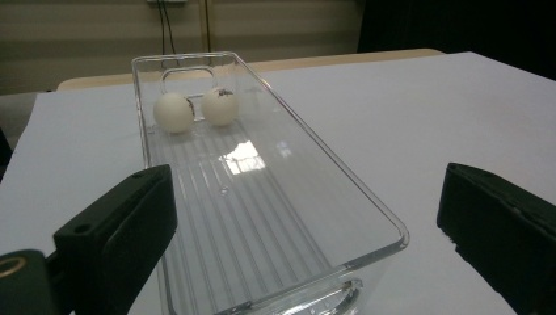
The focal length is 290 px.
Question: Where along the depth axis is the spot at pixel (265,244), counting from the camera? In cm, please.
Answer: 20.3 centimetres

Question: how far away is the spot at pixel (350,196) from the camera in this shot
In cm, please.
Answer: 15.9 centimetres

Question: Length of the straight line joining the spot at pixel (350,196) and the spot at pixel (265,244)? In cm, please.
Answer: 7.8 centimetres

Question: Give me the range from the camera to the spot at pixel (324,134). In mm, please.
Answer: 324 millimetres

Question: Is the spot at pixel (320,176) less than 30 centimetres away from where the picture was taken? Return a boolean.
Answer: True

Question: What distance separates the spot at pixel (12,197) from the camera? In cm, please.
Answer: 22.4 centimetres

